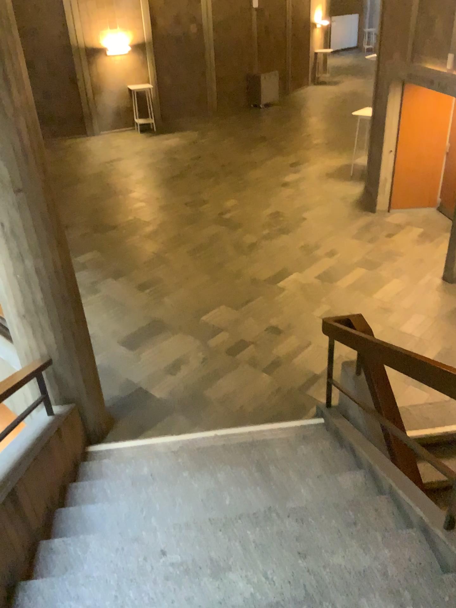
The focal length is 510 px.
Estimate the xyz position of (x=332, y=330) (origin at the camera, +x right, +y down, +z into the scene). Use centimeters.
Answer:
(76, 23, 362)

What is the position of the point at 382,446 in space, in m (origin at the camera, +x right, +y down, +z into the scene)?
(1.04, 1.00, 3.38)

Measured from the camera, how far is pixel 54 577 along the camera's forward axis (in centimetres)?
239

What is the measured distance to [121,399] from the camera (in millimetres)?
4777

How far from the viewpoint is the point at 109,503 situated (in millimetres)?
3121

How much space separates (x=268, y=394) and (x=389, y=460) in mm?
1684

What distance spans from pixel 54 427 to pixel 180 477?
896mm

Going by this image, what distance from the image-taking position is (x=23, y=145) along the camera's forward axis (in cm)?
297

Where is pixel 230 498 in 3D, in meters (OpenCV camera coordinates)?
(0.02, 1.20, 3.01)

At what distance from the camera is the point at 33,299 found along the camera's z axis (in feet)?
11.3

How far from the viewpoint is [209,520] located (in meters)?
2.80

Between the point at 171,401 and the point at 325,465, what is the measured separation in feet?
5.93

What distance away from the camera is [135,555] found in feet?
8.25

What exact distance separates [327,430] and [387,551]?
162cm

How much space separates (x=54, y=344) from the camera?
3.62 m

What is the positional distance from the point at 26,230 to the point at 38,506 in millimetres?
1637

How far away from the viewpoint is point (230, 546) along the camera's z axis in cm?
253

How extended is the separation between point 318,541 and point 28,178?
2.60 meters
